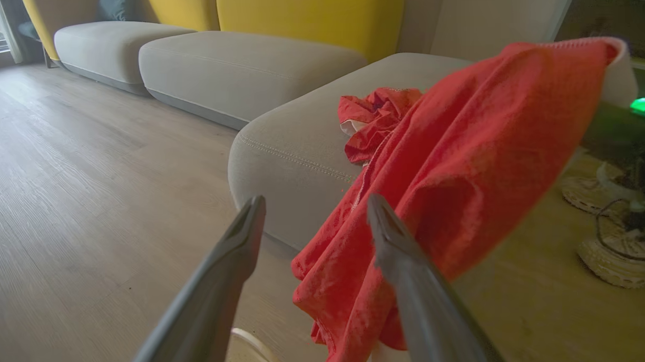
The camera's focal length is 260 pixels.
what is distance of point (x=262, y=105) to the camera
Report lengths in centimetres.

Estimated at 98.4 centimetres.

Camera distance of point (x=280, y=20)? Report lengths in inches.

About 52.3 inches.

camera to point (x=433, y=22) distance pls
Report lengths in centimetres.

That's 118.5 centimetres.

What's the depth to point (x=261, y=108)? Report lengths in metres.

It's 0.992 metres away.

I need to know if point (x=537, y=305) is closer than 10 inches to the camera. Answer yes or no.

No

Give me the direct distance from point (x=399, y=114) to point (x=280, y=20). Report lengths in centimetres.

That's roughly 122.0 centimetres.

